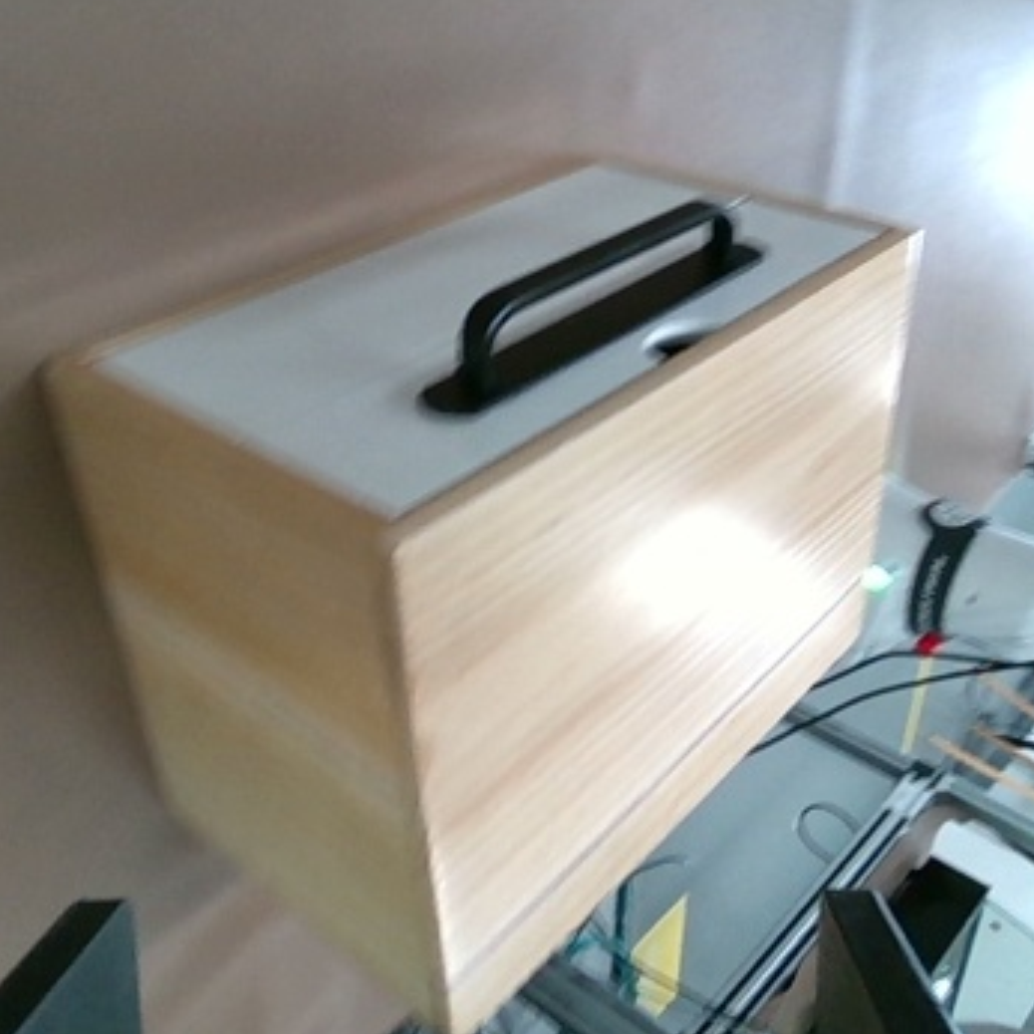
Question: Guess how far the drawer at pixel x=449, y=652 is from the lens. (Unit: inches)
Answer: 15.0 inches

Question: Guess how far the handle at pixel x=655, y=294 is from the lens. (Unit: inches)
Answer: 19.4 inches

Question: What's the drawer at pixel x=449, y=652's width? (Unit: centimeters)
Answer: 39.6 centimeters

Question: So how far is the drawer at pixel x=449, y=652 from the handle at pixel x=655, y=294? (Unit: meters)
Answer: 0.192 meters

